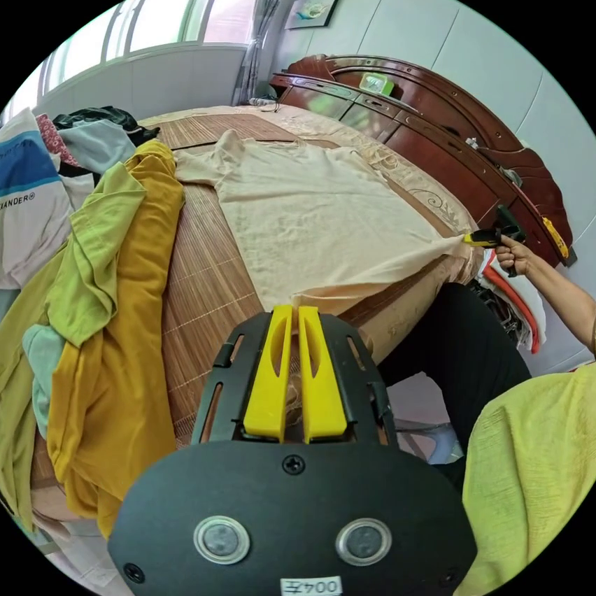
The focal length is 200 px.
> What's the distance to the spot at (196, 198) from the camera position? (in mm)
462
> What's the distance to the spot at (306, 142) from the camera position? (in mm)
921
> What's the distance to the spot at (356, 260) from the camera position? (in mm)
443
